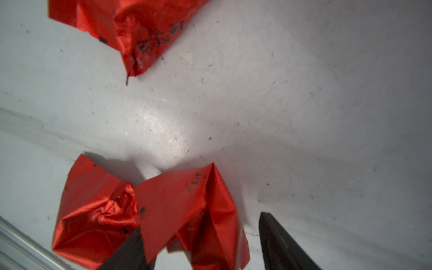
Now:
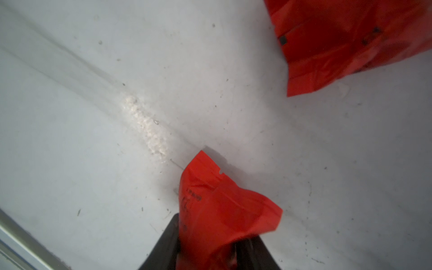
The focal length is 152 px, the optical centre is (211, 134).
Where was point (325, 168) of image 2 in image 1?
[209, 138]
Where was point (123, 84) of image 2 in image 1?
[31, 117]
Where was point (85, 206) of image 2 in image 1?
[50, 211]
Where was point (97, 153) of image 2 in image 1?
[39, 171]
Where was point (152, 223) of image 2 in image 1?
hidden
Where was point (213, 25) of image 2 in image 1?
[62, 50]
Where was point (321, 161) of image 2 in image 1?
[202, 133]
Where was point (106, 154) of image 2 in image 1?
[44, 170]
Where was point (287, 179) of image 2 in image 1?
[179, 157]
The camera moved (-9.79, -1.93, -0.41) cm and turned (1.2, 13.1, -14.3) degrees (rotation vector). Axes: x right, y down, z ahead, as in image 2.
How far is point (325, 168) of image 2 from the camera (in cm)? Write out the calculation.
In image 1: (209, 138)
Lens distortion: small
With the camera's turn undone = (209, 138) rotated by (-1.2, -13.1, 14.3) degrees = (172, 136)
Disparity in x = 172 - 325 = -153 px
Pixels from centre = 172 - 211 = -39 px
Depth = (focal length * move right - pixels from centre * move ahead) / disparity = (152 * (-9.79) - (-39) * (-0.41)) / (-153) = (-1488.08 - 15.99) / (-153) = -1504.07 / (-153) = 9.8 cm
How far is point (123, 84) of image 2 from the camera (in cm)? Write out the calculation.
In image 1: (31, 117)
Lens distortion: small
With the camera's turn undone = (31, 117) rotated by (-1.2, -13.1, 14.3) degrees = (-68, 47)
Disparity in x = -68 - 123 = -191 px
Pixels from centre = -68 - 211 = -279 px
Depth = (focal length * move right - pixels from centre * move ahead) / disparity = (152 * (-9.79) - (-279) * (-0.41)) / (-191) = (-1488.08 - 114.39) / (-191) = -1602.47 / (-191) = 8.4 cm
